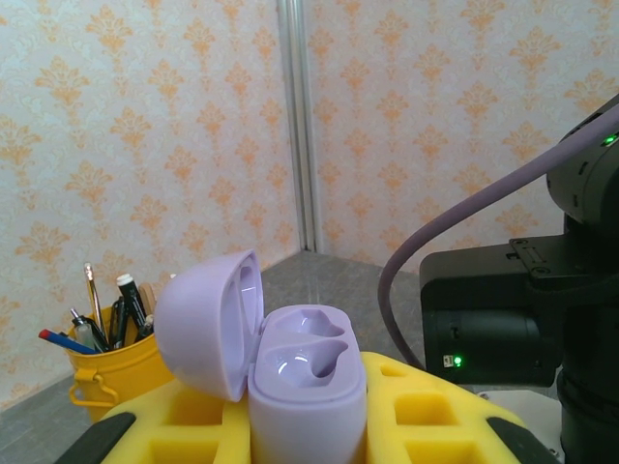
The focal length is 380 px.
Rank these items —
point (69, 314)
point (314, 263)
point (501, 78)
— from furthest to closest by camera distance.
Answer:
point (314, 263), point (501, 78), point (69, 314)

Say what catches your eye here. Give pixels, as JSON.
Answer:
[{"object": "lilac charging case", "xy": [308, 387]}]

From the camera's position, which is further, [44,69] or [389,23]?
[389,23]

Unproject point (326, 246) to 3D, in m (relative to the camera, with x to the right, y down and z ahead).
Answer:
(0.048, 0.031, 0.851)

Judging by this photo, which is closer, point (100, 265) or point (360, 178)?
point (100, 265)

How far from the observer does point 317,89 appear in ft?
2.439

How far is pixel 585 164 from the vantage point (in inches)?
6.49

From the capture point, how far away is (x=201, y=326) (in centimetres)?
5.8

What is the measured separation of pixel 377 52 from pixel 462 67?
0.149 metres

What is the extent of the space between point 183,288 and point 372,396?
38 mm

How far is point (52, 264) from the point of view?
0.477 metres

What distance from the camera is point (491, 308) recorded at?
0.596ft

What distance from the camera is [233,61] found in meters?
0.650

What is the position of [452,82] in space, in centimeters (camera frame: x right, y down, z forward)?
(23.0, -23.5, 59.0)

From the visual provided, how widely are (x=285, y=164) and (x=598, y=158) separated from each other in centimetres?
66.3

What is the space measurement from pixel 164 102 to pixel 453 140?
0.455 meters

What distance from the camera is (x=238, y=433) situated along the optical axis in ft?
0.189

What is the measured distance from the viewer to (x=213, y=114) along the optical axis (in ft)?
2.079
